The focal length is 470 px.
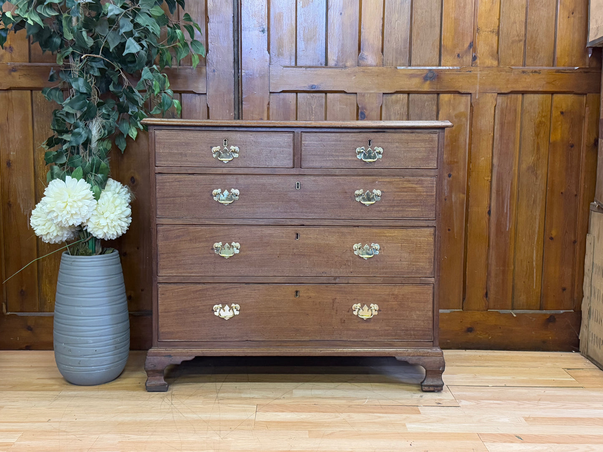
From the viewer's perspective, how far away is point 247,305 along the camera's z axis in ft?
5.74

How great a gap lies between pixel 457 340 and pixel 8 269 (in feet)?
7.08

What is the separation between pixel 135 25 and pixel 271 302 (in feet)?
3.97

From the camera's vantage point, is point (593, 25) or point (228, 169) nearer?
point (228, 169)

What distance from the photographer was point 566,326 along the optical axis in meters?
2.25

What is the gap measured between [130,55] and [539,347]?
7.46 ft

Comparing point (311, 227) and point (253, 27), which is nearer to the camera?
point (311, 227)

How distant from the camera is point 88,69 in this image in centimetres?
184

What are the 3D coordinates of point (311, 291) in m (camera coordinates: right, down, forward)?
(0.04, 0.25, 1.75)

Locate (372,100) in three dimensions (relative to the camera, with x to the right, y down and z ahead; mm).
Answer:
(328, -582, 2158)

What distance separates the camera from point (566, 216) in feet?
7.29

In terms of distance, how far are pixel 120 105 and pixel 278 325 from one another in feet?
3.63

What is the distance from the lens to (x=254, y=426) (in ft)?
5.05

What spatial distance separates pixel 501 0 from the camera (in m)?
2.14

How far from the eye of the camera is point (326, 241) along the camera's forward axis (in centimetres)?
173

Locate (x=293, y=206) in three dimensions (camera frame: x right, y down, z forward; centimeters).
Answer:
(-3, -7, 172)

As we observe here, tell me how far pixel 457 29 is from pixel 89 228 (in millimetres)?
1815

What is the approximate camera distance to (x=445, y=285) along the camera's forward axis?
225cm

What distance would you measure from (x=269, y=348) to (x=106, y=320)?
0.65 meters

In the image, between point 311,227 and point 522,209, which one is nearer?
point 311,227

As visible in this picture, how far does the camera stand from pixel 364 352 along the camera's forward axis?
1756 mm
